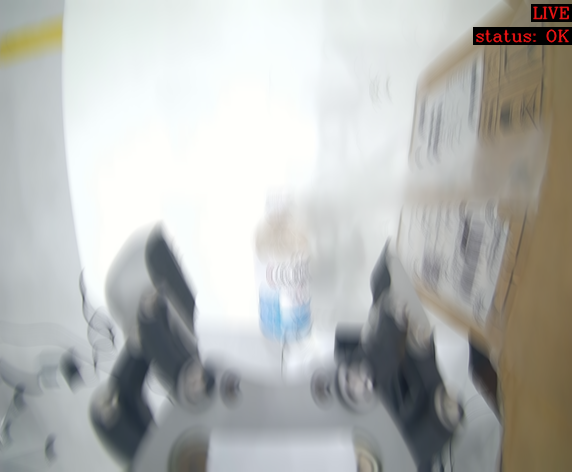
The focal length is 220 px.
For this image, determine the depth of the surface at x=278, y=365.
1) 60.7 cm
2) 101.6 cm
2
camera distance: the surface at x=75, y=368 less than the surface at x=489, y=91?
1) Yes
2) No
2
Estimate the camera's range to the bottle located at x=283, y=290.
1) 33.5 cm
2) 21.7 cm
2
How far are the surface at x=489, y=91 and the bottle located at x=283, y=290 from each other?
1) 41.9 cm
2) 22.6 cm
2
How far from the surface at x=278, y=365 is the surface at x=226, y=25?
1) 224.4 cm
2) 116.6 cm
2
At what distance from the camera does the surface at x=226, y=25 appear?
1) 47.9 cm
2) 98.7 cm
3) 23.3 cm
3
